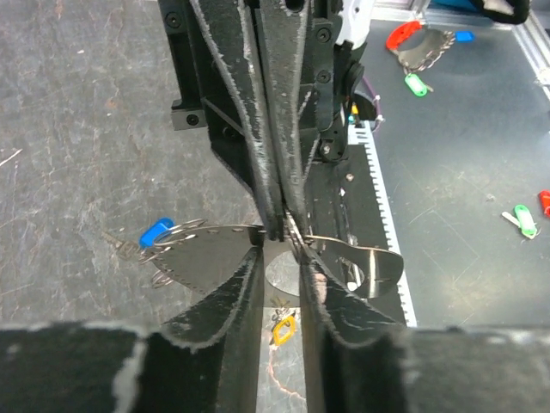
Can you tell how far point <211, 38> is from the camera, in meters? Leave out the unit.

0.126

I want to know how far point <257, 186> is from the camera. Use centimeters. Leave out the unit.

12.1

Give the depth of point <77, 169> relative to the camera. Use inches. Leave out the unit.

19.6

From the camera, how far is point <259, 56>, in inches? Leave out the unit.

5.0

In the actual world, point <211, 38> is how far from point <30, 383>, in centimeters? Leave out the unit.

11.9

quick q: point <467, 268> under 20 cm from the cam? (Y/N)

N

